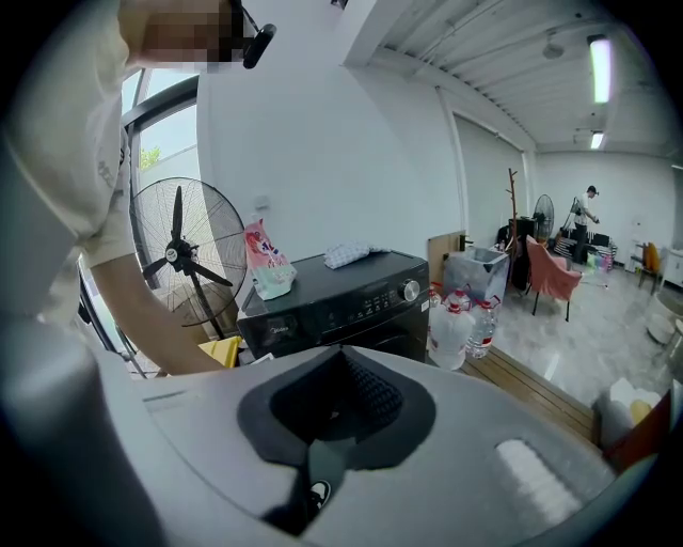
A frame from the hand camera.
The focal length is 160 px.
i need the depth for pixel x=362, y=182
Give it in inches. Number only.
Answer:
43.2
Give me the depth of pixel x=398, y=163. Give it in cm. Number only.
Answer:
114.2
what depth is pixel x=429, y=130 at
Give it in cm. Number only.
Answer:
114.4
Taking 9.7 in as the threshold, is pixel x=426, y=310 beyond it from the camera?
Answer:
yep
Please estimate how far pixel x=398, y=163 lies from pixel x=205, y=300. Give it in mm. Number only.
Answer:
1639
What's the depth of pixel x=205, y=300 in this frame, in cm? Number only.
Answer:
72.0
